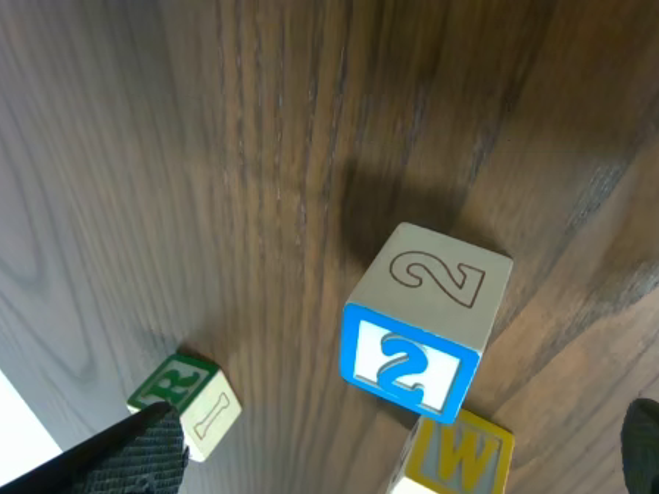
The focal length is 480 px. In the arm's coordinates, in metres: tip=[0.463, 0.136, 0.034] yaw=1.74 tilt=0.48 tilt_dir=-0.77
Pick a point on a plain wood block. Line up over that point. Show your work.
Plain wood block: at (421, 308)
Spot straight below the gripper: (418, 386)
Offset right in the image ~ -0.002 m
Offset up in the image ~ 0.019 m
Image right, in the arm's axes = (cos(yaw), sin(yaw)) = (cos(1.74), sin(1.74)) = (-0.168, 0.986)
Image up, in the arm's axes = (-sin(yaw), cos(yaw)) = (-0.986, -0.168)
Move = offset right * image right + offset up * image up = -0.002 * (-0.168, 0.986) + 0.019 * (-0.986, -0.168) = (-0.018, -0.005) m
Target = tip + move = (0.463, 0.136) + (-0.018, -0.005) = (0.445, 0.131) m
Length of the move = sqrt((-0.018)**2 + (-0.005)**2) = 0.019 m
Lined up before the move (within 0.02 m)? 0.019 < 0.02, so yes
